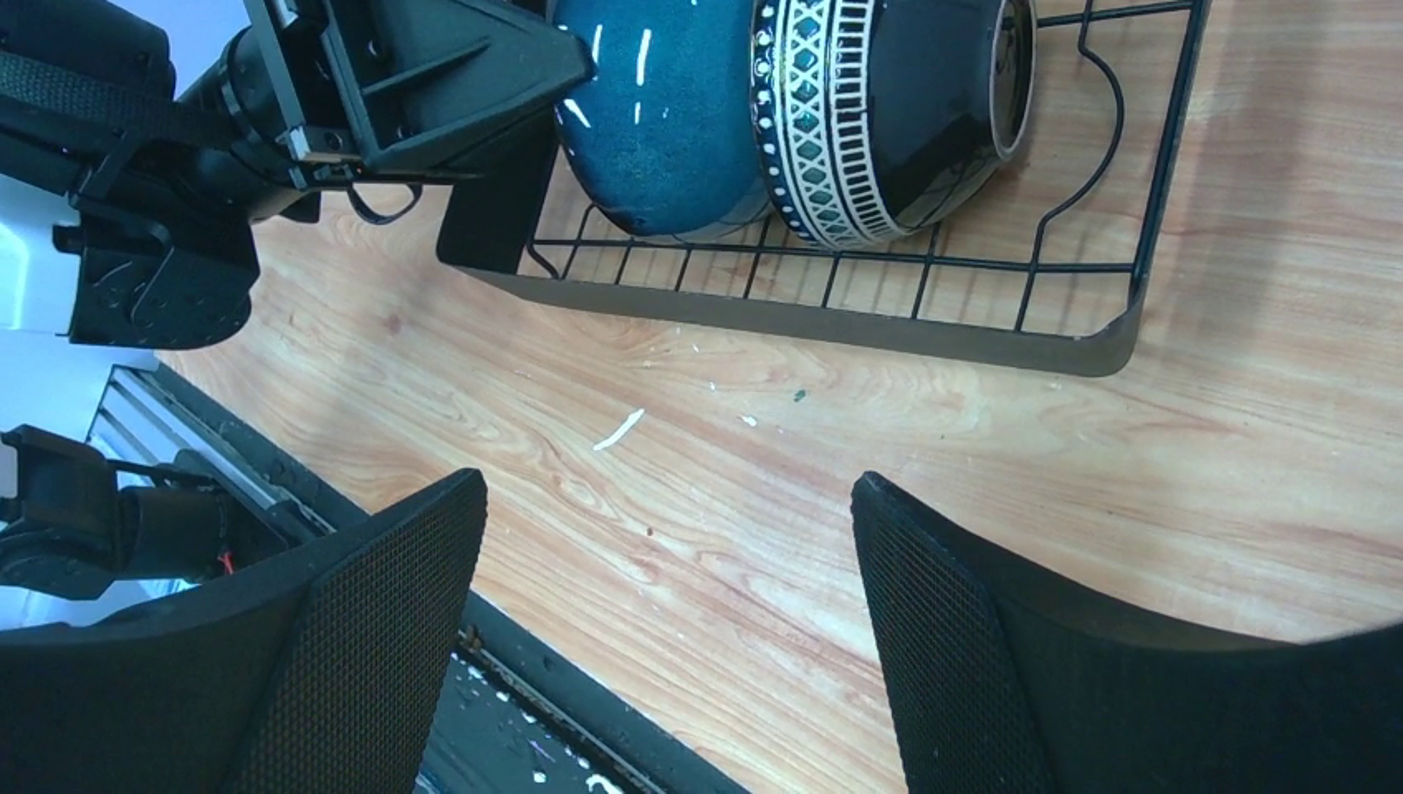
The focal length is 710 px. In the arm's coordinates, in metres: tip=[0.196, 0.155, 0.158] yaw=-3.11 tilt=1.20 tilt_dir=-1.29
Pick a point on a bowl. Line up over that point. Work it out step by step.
Bowl: at (889, 78)
Spot straight below the gripper: (884, 531)
Offset right in the image ≈ 0.042 m
Offset up in the image ≈ 0.113 m
Image right, in the arm's axes = (cos(yaw), sin(yaw)) = (cos(-3.11), sin(-3.11)) = (-1.000, -0.032)
Image up, in the arm's axes = (-sin(yaw), cos(yaw)) = (0.032, -1.000)
Move = offset right · image right + offset up · image up = 0.042 · (-1.000, -0.032) + 0.113 · (0.032, -1.000) = (-0.038, -0.114) m
Goal = tip + move = (0.196, 0.155) + (-0.038, -0.114) = (0.158, 0.041) m
Length of the move = √((-0.038)² + (-0.114)²) = 0.120 m
Lined up already (within 0.02 m)? 0.120 ≥ 0.02, so no
